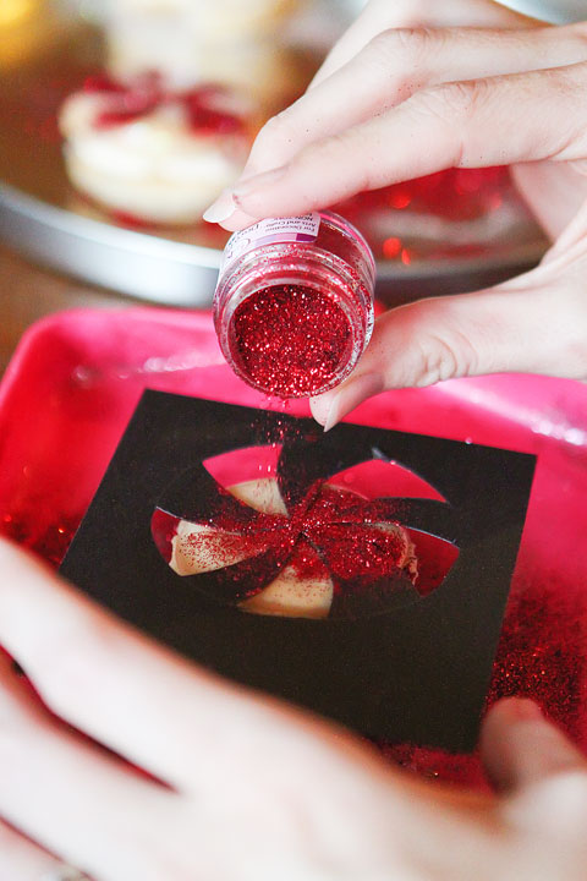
Q1. How wide does the glitter jar seen at <295, 302> measure (inches)?
A1. approximately 1.4 inches

Q2. how long is the pinwheel shaped cutout seen at <303, 534> actually, not in the image
(in inches)
A2. approximately 2.3 inches

Q3. Estimate how far from the lens the glitter jar seen at <295, 302> is. (in inches)
A3. approximately 9.7 inches

Q4. How far into the scene is the black cardstock seen at <307, 656>, counting from the camera (inches)?
A4. approximately 9.4 inches

Q5. What's the camera depth reading for the pinwheel shaped cutout seen at <303, 534> (inches)?
A5. approximately 10.1 inches

